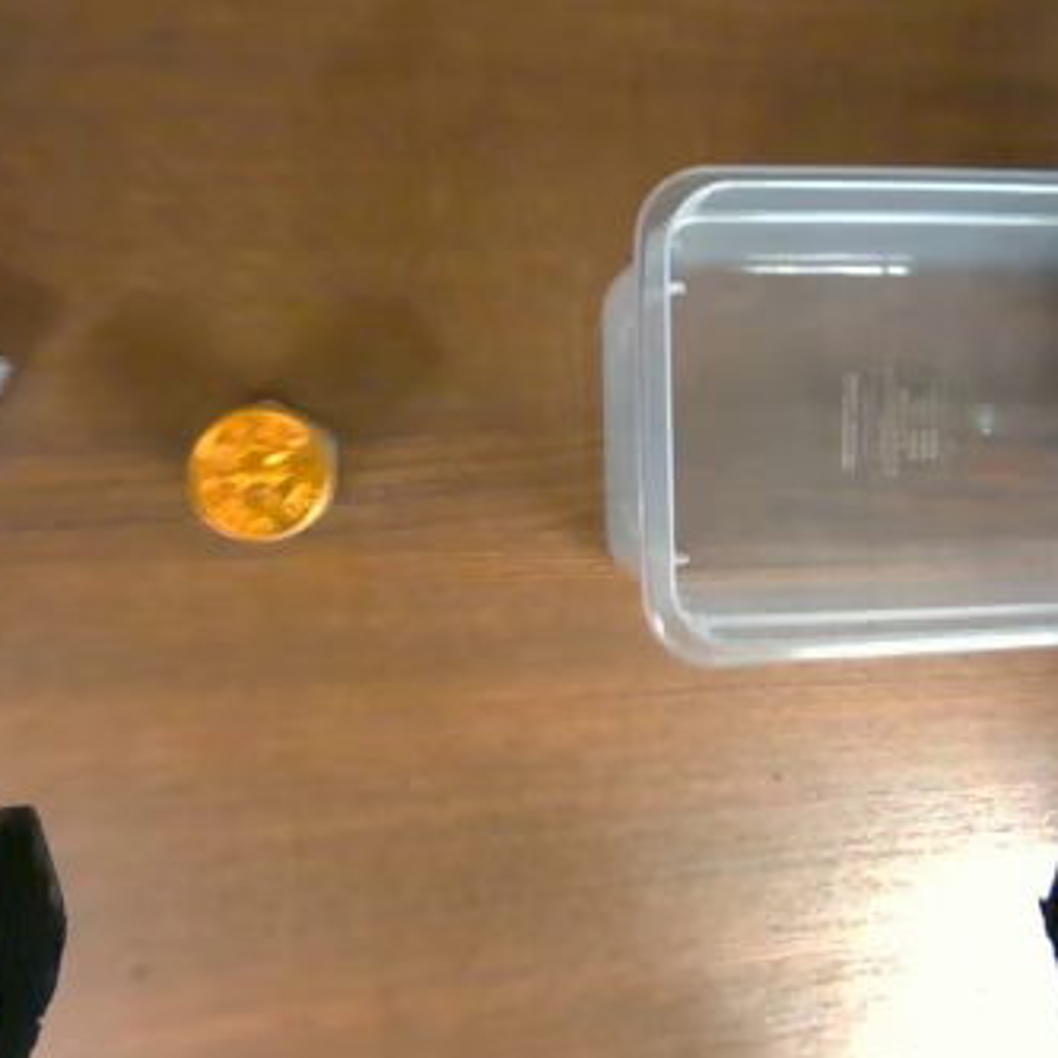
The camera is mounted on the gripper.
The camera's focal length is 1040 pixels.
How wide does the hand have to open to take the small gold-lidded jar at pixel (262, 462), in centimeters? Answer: Roughly 4.2 cm.
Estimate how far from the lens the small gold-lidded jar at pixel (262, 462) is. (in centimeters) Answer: The small gold-lidded jar at pixel (262, 462) sits about 30.1 cm away.
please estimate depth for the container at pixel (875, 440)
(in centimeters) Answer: Maybe 38.9 cm.
